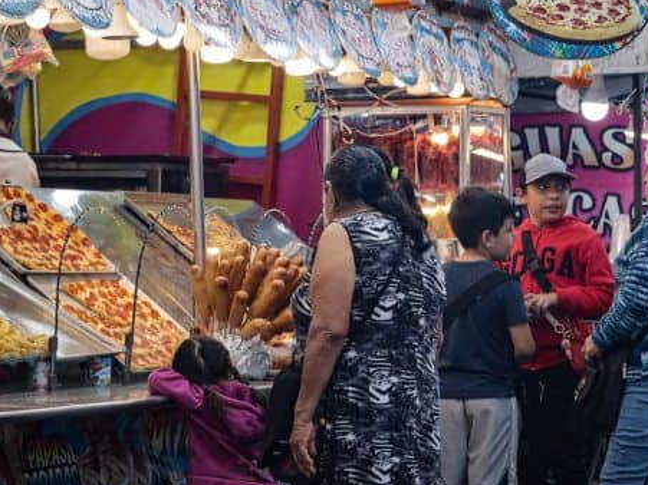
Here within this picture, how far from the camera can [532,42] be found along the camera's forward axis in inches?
360

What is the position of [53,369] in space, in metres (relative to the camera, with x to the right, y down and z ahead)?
(-1.00, 0.47, 5.94)

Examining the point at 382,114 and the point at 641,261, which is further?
the point at 382,114

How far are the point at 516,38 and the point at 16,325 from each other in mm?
4144

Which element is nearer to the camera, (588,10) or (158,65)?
(588,10)

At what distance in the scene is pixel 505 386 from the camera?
652 centimetres

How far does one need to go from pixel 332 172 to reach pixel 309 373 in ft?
2.25

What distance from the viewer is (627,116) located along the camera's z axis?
504 inches

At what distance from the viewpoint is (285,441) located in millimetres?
5334

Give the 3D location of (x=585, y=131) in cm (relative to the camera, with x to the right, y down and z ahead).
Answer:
(207, -88, 1255)

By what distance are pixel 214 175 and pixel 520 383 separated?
128 inches

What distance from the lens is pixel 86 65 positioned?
11.0 m

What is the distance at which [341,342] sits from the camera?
17.1ft

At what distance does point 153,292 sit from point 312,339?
206cm

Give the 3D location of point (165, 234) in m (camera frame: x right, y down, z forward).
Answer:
(-0.76, -0.04, 7.69)

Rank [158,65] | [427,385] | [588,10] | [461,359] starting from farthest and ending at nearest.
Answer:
[158,65]
[588,10]
[461,359]
[427,385]

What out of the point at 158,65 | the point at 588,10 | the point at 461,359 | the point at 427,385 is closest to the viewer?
the point at 427,385

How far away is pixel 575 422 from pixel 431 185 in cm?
351

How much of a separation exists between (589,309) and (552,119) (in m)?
5.34

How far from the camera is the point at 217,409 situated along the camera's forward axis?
5.68 meters

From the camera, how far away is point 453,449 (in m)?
6.53

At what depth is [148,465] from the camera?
608 centimetres

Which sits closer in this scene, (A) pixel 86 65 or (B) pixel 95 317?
(B) pixel 95 317
